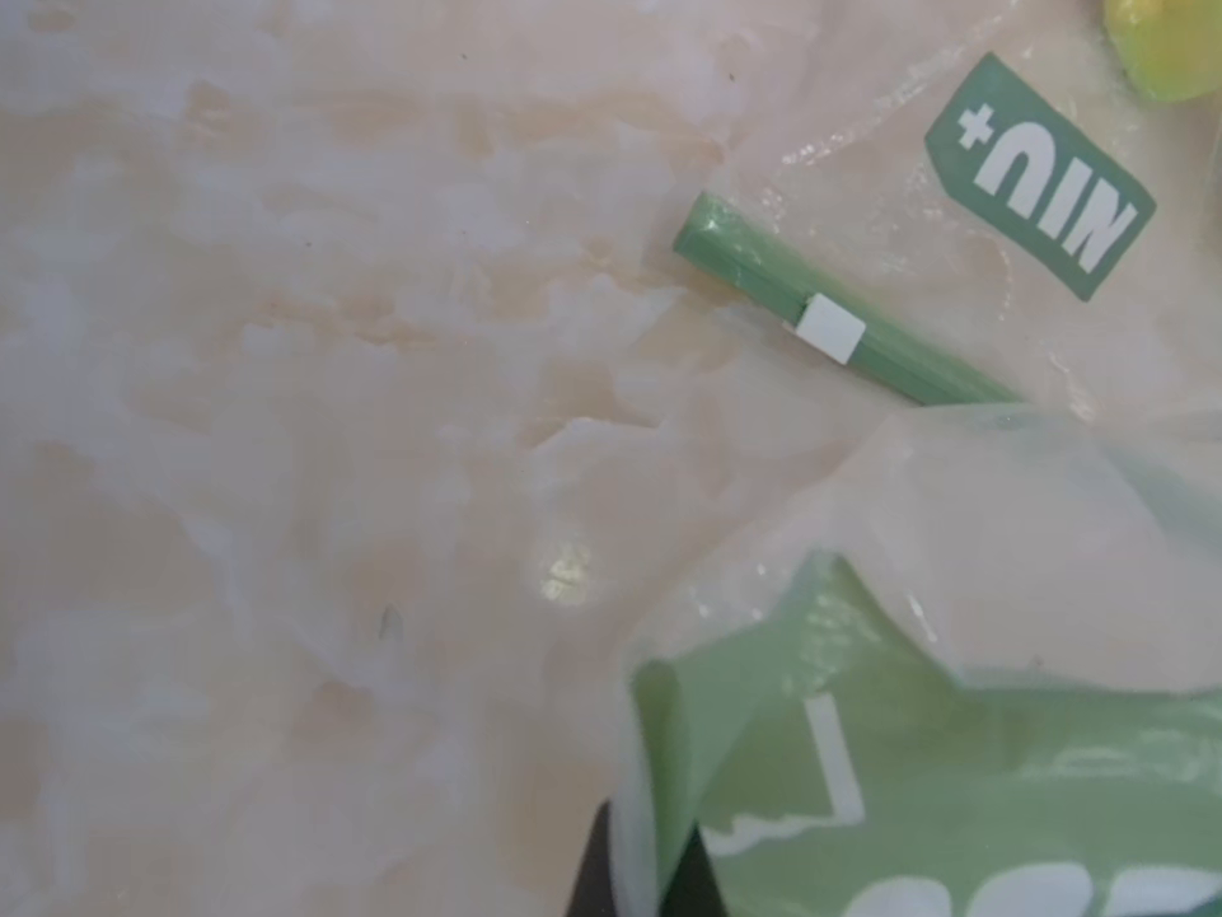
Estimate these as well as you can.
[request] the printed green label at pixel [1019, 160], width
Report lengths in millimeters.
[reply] 26 millimeters.
